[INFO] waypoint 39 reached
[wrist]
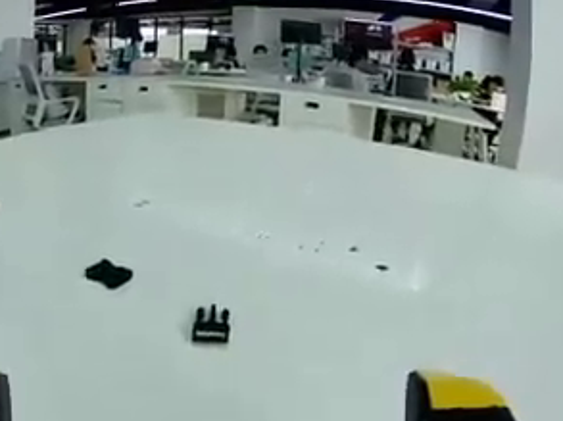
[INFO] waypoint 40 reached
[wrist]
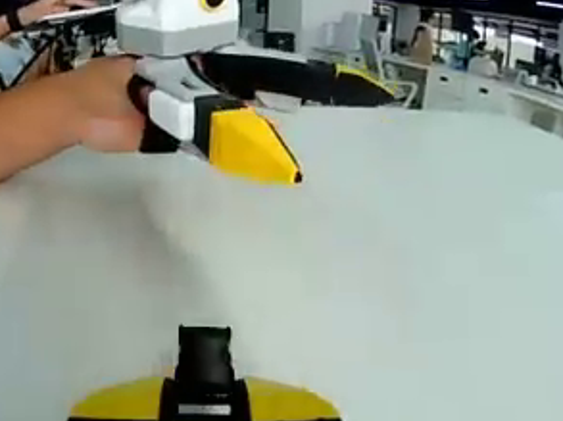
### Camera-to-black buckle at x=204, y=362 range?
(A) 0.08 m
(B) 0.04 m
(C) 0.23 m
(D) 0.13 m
(D)

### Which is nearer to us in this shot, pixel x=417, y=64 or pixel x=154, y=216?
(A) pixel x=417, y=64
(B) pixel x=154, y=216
(B)

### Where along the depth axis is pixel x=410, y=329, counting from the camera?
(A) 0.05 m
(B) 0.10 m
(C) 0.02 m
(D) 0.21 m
(D)

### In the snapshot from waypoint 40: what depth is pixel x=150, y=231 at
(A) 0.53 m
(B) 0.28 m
(B)

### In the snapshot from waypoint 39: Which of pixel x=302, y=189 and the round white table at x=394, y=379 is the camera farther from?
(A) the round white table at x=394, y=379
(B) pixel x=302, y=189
(B)

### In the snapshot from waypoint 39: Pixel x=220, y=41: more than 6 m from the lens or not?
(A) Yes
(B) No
(B)

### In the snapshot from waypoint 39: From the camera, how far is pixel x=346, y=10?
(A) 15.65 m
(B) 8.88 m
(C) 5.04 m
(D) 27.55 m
(C)

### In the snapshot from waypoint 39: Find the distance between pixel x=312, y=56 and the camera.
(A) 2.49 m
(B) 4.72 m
(B)

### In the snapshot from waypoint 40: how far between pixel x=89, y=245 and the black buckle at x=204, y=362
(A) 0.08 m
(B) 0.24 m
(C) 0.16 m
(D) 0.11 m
(C)

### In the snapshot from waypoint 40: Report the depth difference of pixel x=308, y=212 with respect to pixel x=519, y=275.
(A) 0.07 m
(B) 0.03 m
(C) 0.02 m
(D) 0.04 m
(A)

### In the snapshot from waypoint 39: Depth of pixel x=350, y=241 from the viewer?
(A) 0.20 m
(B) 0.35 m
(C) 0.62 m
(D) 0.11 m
(B)

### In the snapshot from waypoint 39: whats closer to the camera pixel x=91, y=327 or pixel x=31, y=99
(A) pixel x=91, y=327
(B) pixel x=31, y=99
(A)

